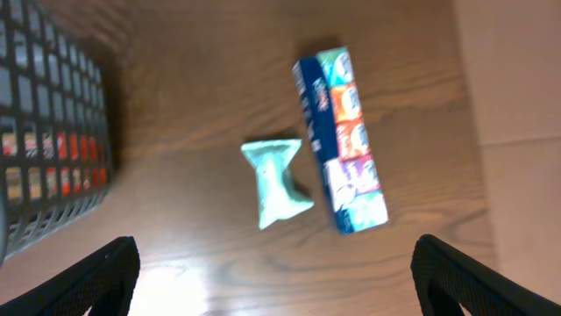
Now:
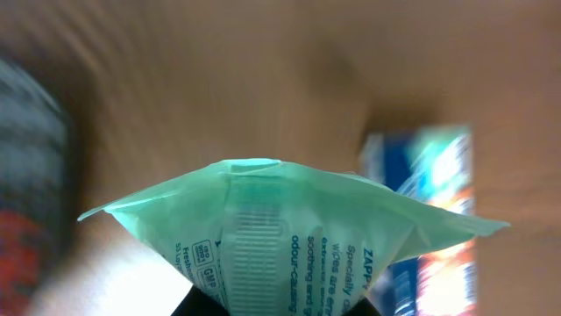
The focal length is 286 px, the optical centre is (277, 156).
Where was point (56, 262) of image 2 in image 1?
[110, 165]
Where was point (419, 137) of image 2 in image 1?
[321, 52]
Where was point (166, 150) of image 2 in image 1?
[167, 89]
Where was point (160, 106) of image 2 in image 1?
[159, 62]
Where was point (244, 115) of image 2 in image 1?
[214, 60]
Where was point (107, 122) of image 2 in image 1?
[125, 76]
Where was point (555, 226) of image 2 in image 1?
[428, 106]
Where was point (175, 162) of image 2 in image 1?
[174, 96]
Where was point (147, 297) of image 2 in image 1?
[170, 185]
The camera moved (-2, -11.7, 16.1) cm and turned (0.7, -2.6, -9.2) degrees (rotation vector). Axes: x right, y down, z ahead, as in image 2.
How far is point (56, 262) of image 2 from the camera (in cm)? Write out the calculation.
In image 1: (110, 165)
Lens distortion: small
Corrected for the turn = (110, 165) rotated by (-0.7, 2.6, 9.2) degrees = (127, 143)
Parallax in y = 143 - 262 = -119 px
Pixels from centre = 143 - 156 = -13 px
Depth = (focal length × move down - pixels from centre × move ahead) / parallax = (286 × (-11.7) - (-13) × 16.1) / (-119) = (-3346.2 - (-209.3)) / (-119) = -3136.9 / (-119) = 26.4 cm
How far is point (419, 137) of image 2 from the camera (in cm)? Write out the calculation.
In image 1: (321, 52)
Lens distortion: small
Corrected for the turn = (321, 52) rotated by (-0.7, 2.6, 9.2) degrees = (350, 64)
Parallax in y = 64 - 137 = -73 px
Pixels from centre = 64 - 156 = -92 px
Depth = (focal length × move down - pixels from centre × move ahead) / parallax = (286 × (-11.7) - (-92) × 16.1) / (-73) = (-3346.2 - (-1481.2)) / (-73) = -1865 / (-73) = 25.5 cm
